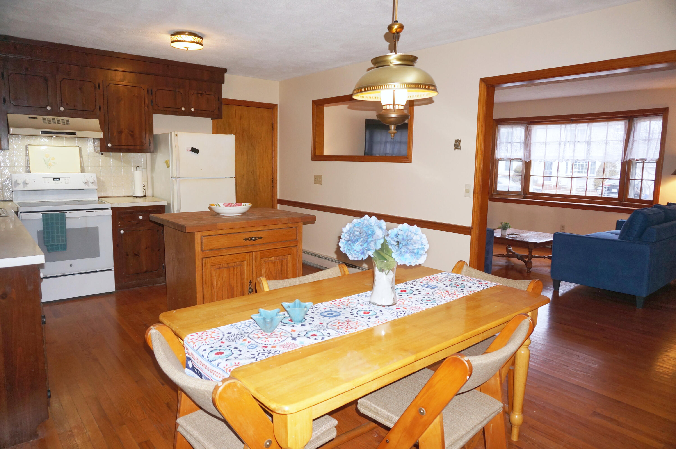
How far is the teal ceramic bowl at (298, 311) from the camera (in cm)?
178.0
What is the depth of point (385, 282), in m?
1.976
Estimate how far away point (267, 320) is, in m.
1.634
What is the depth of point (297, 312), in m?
1.746
